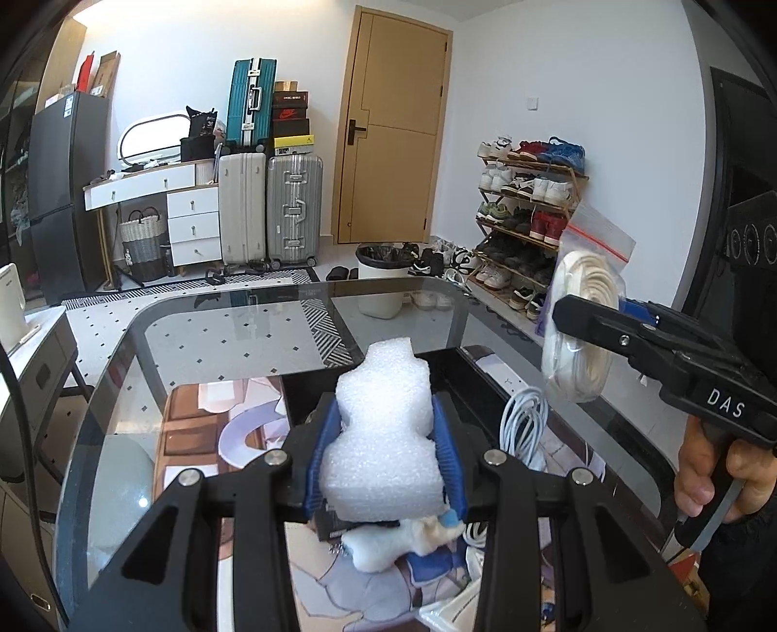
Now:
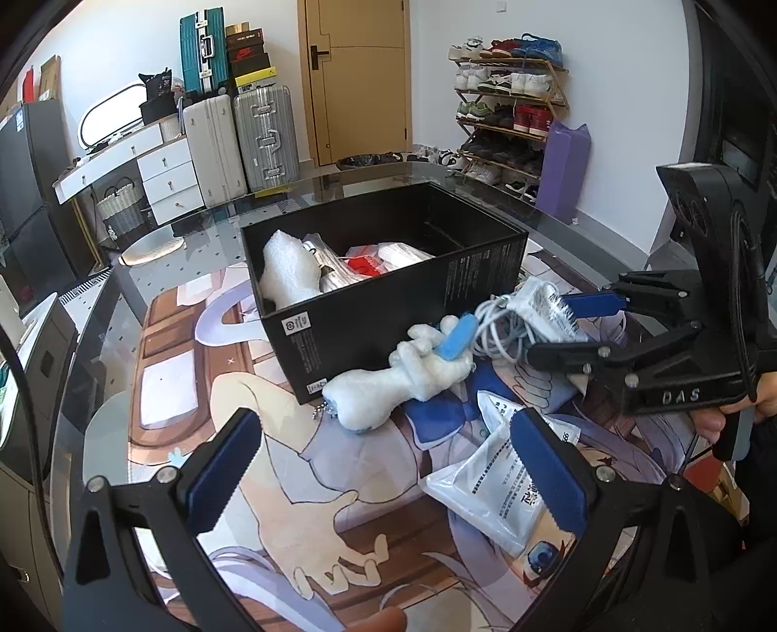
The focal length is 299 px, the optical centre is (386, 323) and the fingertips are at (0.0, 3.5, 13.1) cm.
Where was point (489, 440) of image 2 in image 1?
[469, 589]
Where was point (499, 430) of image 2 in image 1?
[479, 581]
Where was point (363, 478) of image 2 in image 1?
[368, 603]
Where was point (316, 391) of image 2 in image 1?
[336, 536]
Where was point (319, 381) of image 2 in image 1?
[340, 531]
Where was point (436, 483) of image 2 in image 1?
[426, 614]
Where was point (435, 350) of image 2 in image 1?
[438, 519]
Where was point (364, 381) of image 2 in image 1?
[378, 538]
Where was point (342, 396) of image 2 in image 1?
[358, 548]
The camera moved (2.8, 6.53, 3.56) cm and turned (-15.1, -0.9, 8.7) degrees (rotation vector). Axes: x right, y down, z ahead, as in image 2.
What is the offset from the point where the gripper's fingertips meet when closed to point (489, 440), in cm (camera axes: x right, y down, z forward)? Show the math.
In image 1: (469, 589)
Lens distortion: too large to triangulate
Depth ≈ 13.6 cm
Right of the camera ≈ 5.2 cm
Down from the camera ≈ 5.9 cm
From the fingertips = (right, down, depth) - fingertips = (5.2, 5.9, 13.6) - (0.0, 3.5, 13.1) = (5.2, 2.4, 0.5) cm
If I closed now, would that point be between the fingertips? no
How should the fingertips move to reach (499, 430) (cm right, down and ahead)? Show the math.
In image 1: (479, 581)
Lens distortion: too large to triangulate
Depth ≈ 13.9 cm
Right of the camera ≈ 5.8 cm
Down from the camera ≈ 5.5 cm
From the fingertips = (right, down, depth) - fingertips = (5.8, 5.5, 13.9) - (0.0, 3.5, 13.1) = (5.8, 2.0, 0.8) cm
If I closed now, would that point be between the fingertips? no
